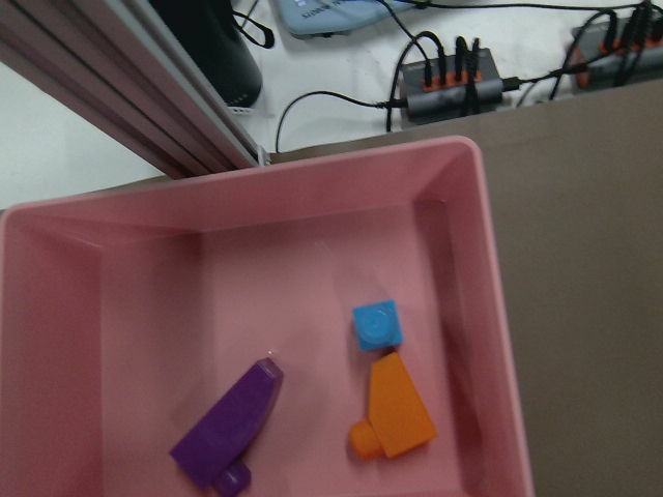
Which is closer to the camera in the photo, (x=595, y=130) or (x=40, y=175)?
(x=595, y=130)

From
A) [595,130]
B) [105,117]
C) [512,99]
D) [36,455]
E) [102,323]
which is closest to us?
[105,117]

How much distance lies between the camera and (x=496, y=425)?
30.2cm

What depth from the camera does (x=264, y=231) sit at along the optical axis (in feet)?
1.326

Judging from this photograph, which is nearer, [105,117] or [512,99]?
[105,117]

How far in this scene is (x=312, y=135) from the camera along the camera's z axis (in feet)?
1.743

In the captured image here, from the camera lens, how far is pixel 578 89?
49.1 centimetres

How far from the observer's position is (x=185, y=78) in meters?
0.267

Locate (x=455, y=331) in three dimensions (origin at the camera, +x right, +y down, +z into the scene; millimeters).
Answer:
(94, 65, 366)

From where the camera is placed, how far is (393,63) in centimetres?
53.3

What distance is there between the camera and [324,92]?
52.6 cm

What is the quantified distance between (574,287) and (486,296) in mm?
111

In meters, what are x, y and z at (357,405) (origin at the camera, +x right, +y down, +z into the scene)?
(0.019, 0.122, 0.368)

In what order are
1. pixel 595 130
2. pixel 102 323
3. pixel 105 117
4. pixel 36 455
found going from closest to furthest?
pixel 105 117, pixel 36 455, pixel 595 130, pixel 102 323

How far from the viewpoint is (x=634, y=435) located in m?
0.336

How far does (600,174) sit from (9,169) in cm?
64.3

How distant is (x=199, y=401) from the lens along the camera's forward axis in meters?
0.387

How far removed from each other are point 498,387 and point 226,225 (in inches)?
9.58

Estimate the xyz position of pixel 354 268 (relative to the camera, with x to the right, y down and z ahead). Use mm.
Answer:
(18, 18, 387)

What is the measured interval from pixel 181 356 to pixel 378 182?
215 mm

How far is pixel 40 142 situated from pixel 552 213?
1.907 ft

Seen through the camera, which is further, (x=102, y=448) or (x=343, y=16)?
(x=343, y=16)

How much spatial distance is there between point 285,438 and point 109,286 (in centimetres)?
19.9
